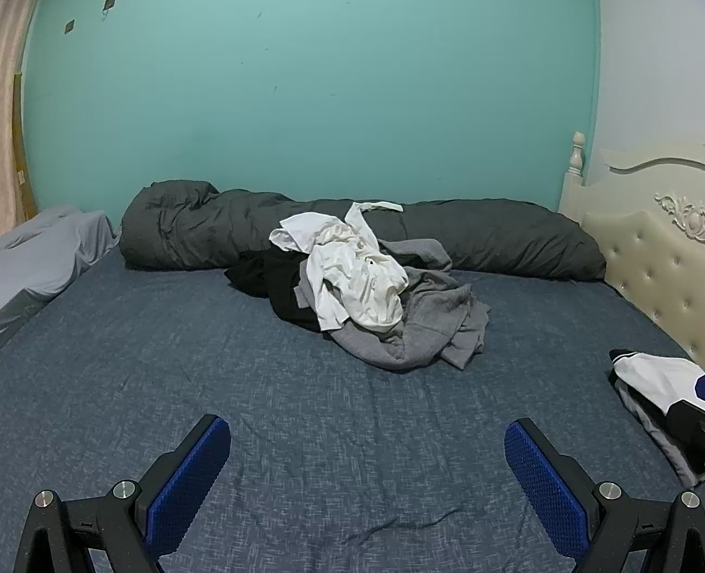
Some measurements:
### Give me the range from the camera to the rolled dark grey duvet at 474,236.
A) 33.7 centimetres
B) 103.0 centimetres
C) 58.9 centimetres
B

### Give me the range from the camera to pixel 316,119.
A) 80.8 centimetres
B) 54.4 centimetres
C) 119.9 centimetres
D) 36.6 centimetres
C

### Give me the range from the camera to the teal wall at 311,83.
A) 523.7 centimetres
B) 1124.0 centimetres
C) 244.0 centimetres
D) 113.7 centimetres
D

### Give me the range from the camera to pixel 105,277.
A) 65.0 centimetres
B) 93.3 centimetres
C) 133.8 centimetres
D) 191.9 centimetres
B

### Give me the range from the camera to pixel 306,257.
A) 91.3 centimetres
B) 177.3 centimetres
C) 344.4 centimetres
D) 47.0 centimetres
A

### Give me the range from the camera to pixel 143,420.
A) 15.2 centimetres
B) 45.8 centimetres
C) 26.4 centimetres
B

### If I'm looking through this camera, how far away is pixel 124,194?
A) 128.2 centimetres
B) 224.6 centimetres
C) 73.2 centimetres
A

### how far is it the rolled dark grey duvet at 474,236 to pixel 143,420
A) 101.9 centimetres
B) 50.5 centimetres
A

